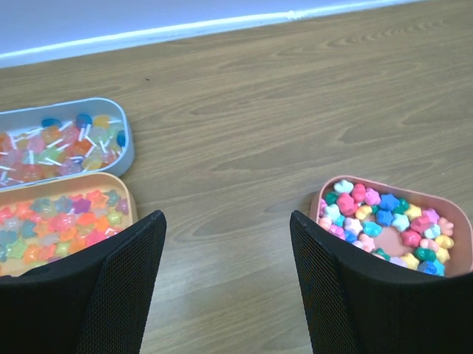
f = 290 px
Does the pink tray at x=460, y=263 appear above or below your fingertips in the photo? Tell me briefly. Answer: In the photo, the pink tray at x=460, y=263 is below the fingertips.
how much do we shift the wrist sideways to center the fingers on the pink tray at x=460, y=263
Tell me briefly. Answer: For the pink tray at x=460, y=263: 28.3 centimeters right.
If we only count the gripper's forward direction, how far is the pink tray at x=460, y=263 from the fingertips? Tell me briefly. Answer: Approximately 6.7 centimeters.
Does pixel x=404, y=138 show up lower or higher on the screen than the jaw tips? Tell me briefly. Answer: Pixel x=404, y=138 is higher in the shot.
